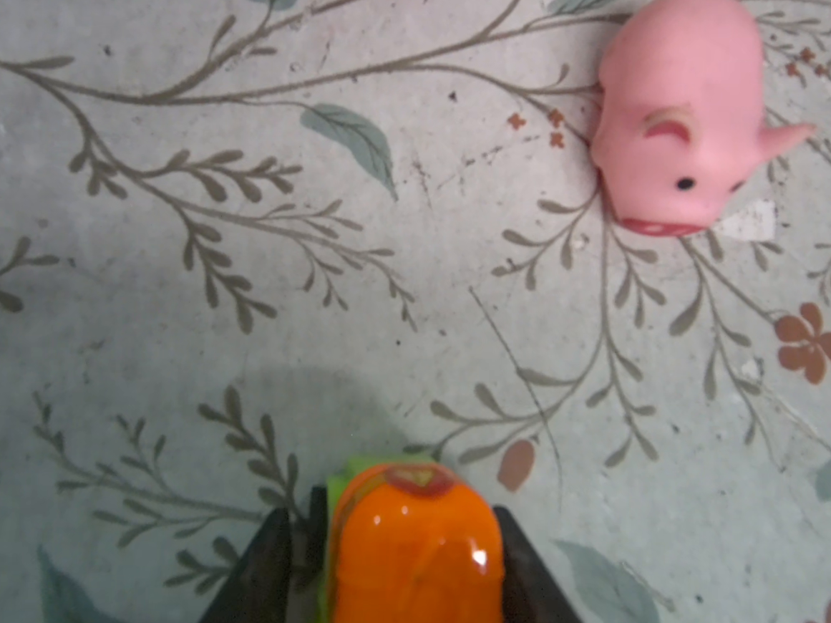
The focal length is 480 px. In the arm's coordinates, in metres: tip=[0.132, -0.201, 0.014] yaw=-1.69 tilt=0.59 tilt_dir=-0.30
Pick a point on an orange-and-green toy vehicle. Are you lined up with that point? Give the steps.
Orange-and-green toy vehicle: pixel (440, 606)
Where the gripper would land: (382, 540)
Offset right in the image ≈ 0.005 m
Offset up in the image ≈ 0.003 m
Image right, in the arm's axes = (cos(yaw), sin(yaw)) = (cos(-1.69), sin(-1.69)) = (-0.119, -0.993)
Image up, in the arm's axes = (-sin(yaw), cos(yaw)) = (0.993, -0.119)
Move = offset right × image right + offset up × image up = 0.005 × (-0.119, -0.993) + 0.003 × (0.993, -0.119) = (0.002, -0.005) m
Target = tip + move = (0.132, -0.201) + (0.002, -0.005) = (0.134, -0.206) m
Distance to move = √(0.002² + (-0.005)²) = 0.005 m
Lined up (within 0.02 m)? 0.005 < 0.02, so yes
